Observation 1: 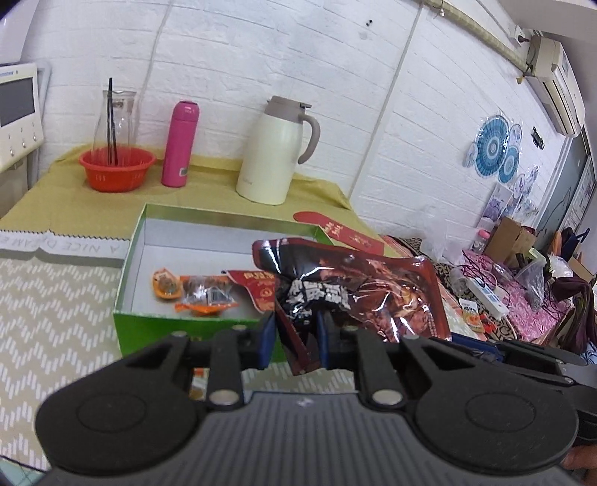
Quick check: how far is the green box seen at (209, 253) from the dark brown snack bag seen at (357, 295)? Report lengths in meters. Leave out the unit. 0.295
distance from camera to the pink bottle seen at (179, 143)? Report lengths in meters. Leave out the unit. 0.531
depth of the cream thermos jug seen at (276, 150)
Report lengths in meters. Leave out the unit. 0.599
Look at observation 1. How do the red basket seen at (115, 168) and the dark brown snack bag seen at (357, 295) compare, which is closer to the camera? dark brown snack bag
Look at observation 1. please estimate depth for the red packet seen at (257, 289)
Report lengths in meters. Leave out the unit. 0.320
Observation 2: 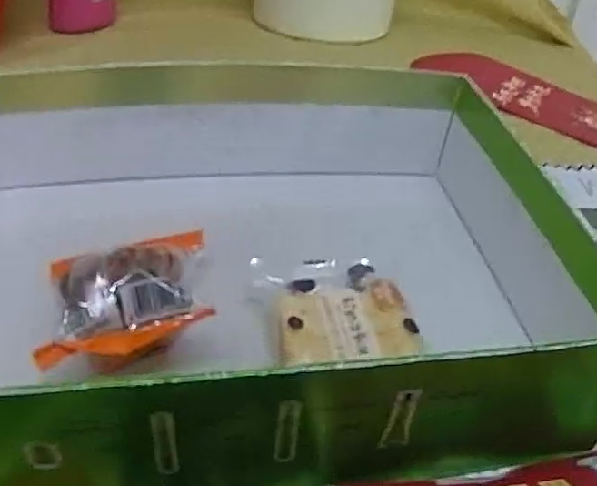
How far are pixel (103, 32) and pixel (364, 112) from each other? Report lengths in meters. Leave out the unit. 0.314
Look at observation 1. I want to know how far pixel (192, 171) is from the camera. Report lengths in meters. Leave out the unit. 0.645
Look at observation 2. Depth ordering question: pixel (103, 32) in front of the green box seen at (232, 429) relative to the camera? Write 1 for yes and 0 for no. 0
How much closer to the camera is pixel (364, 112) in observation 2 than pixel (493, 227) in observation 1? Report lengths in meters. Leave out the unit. 0.970
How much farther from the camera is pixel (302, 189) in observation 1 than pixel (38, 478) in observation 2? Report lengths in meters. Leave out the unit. 0.592
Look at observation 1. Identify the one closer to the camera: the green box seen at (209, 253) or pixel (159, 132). green box seen at (209, 253)
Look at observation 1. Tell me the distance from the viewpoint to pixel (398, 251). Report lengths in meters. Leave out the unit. 0.877
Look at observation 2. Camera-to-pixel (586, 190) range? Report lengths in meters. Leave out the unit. 0.412
